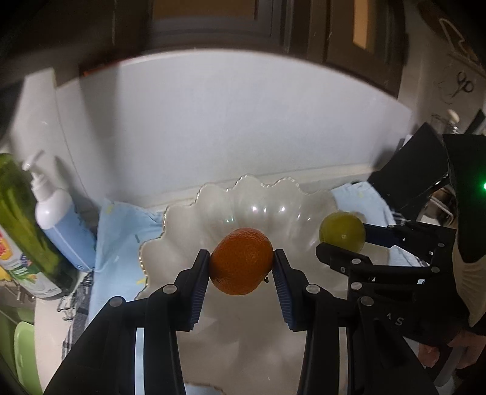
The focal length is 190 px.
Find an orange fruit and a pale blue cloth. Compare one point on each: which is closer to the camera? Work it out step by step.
Orange fruit: pixel (242, 259), depth: about 10.0 cm
Pale blue cloth: pixel (360, 198), depth: about 33.3 cm
Depths: 10.0 < 33.3
Closer to the camera: orange fruit
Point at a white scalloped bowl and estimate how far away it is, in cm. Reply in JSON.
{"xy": [242, 347], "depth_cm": 15.3}
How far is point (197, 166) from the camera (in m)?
0.25
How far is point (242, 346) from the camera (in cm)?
15.5
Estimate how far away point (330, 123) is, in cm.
27.4
